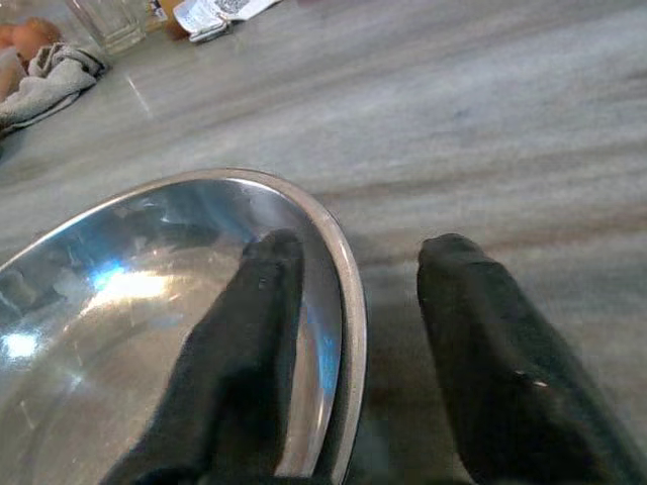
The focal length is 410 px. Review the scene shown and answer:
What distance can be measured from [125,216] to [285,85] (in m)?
0.136

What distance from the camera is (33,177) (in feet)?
0.960

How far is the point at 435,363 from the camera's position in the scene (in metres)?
0.092

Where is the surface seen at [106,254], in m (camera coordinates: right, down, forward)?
(-0.094, 0.008, 0.177)

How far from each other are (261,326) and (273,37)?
337 mm

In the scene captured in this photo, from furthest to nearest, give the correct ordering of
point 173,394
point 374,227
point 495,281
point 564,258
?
1. point 374,227
2. point 564,258
3. point 495,281
4. point 173,394

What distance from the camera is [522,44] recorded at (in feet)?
0.642

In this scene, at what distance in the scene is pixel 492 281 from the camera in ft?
0.257

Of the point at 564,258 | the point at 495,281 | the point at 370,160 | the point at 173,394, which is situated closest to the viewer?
the point at 173,394

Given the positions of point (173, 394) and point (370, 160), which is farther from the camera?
point (370, 160)

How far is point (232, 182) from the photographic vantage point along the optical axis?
15.1 centimetres

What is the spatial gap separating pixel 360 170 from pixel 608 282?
93 millimetres

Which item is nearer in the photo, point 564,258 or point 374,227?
point 564,258

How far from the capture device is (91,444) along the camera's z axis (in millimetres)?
134

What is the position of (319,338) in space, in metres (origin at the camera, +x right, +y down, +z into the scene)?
(-0.001, 0.030, 0.120)

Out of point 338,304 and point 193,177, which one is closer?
point 338,304

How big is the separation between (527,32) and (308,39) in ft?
0.535

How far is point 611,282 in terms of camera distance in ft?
0.322

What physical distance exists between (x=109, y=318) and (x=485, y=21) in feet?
0.797

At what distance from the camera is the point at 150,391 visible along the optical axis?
0.139 meters

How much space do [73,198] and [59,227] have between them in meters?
0.082

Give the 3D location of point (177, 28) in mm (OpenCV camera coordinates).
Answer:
(-158, -225, 444)

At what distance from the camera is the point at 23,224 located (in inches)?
9.30
